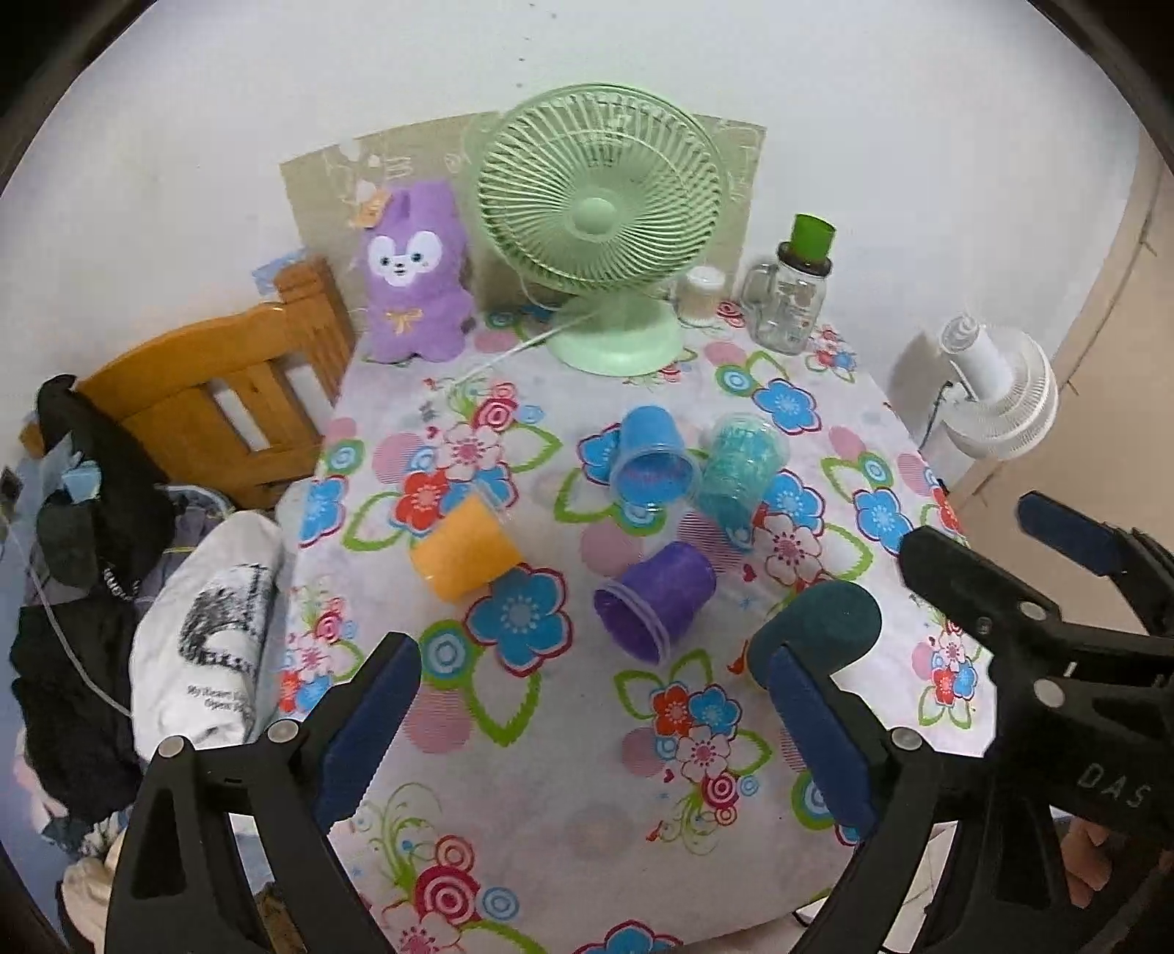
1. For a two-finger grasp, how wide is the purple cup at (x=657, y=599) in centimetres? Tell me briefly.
Edge to edge, the purple cup at (x=657, y=599) spans 6.0 cm.
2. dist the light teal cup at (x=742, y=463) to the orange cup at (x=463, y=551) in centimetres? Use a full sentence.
A string stretched from the light teal cup at (x=742, y=463) to the orange cup at (x=463, y=551) would measure 23.4 cm.
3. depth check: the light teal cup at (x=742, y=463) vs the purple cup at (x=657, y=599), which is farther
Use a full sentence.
Ranking the light teal cup at (x=742, y=463) and the purple cup at (x=657, y=599) by depth, the farther comes out as the light teal cup.
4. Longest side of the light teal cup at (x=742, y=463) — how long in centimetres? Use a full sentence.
The real-world length of the light teal cup at (x=742, y=463) comes to approximately 10.1 cm.
